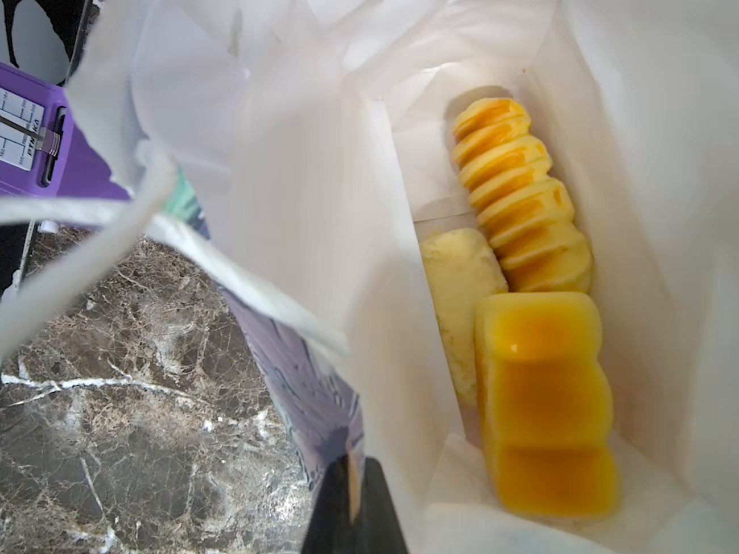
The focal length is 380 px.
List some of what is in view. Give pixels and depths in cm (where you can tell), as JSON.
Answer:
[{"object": "ridged loaf", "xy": [517, 195], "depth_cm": 22.3}, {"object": "bag", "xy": [723, 164]}, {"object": "segmented loaf", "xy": [548, 401]}]

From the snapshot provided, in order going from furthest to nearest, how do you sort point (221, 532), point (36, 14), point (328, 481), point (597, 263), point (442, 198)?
point (36, 14), point (221, 532), point (442, 198), point (597, 263), point (328, 481)

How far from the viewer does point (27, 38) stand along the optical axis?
33.3cm

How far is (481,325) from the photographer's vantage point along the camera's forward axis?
0.661 feet

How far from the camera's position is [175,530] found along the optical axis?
0.294 m

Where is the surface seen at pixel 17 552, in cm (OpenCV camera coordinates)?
(-28.2, 20.6, 29.7)

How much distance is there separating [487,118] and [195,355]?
0.879 feet

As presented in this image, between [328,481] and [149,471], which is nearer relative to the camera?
[328,481]

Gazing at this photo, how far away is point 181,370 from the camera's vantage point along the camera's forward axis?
0.302 metres

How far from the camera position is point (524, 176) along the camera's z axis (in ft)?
0.737

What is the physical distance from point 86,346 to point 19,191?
0.125 metres

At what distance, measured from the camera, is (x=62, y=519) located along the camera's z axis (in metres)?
0.297

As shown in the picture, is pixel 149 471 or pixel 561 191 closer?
pixel 561 191

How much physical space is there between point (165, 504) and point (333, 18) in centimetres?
33.4

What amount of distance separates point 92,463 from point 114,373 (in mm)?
68

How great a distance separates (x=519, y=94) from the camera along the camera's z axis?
0.809 feet

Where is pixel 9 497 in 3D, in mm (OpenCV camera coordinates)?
(-294, 169, 300)

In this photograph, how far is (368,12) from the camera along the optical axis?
0.464 feet
